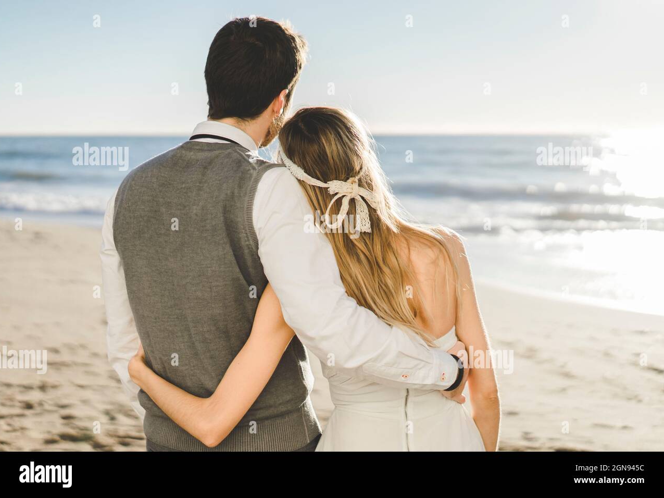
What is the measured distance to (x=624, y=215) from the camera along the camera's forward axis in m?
13.2

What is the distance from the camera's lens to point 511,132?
34.4m

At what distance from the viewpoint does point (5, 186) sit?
17.4m

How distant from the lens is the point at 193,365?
1595 mm

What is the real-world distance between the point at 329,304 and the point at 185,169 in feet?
1.67

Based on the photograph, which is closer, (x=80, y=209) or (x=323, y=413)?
(x=323, y=413)

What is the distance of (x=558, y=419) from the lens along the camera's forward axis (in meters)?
3.84

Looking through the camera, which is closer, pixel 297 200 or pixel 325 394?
pixel 297 200

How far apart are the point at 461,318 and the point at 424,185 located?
1715cm

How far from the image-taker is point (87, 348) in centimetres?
490

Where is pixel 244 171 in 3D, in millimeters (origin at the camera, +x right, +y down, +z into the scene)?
(-216, -192, 1455)

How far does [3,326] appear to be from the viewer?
17.5 ft

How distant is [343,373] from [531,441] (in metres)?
2.49

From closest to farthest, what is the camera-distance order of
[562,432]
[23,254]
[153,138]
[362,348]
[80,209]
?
1. [362,348]
2. [562,432]
3. [23,254]
4. [80,209]
5. [153,138]

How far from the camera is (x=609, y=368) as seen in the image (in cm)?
463

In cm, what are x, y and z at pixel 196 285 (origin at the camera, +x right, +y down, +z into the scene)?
(-34, 9, 150)

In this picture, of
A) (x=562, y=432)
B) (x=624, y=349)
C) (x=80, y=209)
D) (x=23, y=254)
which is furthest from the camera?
(x=80, y=209)

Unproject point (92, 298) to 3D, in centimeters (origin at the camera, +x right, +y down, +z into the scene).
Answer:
(-256, 53, 632)

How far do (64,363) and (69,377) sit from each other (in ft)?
1.01

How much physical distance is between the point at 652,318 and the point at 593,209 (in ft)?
28.5

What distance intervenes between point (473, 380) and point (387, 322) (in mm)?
446

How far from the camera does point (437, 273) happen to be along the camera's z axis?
68.8 inches
